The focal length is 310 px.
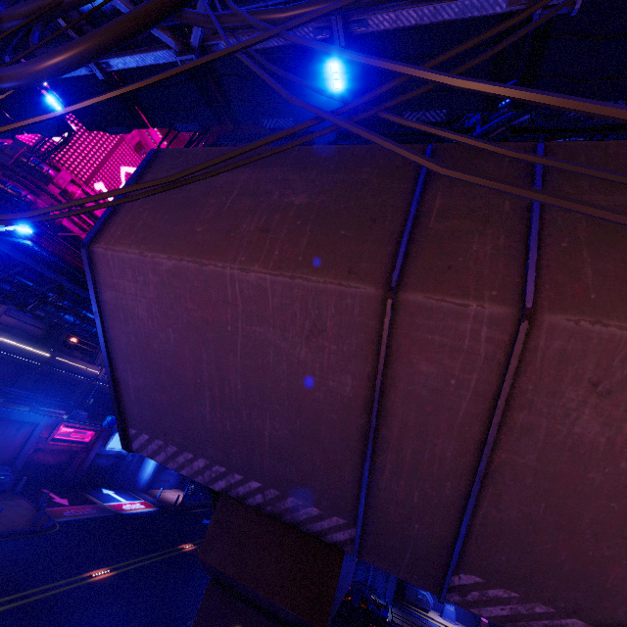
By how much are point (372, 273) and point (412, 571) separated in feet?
16.0

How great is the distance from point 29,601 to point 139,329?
1539cm

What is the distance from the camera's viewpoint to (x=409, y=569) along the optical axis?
510cm

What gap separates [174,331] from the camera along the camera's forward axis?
5660 mm

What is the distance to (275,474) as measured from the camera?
18.7 ft

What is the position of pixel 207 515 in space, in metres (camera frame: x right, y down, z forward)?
(-10.25, 19.50, 30.22)

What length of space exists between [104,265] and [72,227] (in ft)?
80.5

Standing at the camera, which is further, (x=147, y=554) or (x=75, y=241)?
(x=75, y=241)

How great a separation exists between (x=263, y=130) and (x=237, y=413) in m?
79.1

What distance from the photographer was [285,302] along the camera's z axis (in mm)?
4523

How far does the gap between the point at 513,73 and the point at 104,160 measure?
5739 centimetres

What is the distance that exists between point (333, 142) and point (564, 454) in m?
6.33

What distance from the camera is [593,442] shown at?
11.3ft

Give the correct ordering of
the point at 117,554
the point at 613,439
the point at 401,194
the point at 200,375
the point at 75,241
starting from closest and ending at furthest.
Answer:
the point at 613,439 < the point at 401,194 < the point at 200,375 < the point at 117,554 < the point at 75,241

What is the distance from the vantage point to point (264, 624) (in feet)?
18.7

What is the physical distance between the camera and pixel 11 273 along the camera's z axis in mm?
14625

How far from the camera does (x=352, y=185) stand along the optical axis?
489 centimetres

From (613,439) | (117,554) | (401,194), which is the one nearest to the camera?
(613,439)

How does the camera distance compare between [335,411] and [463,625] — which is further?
[463,625]

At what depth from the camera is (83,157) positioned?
25.9 meters

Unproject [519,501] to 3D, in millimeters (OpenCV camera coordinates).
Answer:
(2629, 2391, 3996)

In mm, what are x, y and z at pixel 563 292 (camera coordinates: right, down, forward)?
(2673, -225, 3348)

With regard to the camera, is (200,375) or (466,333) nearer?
(466,333)
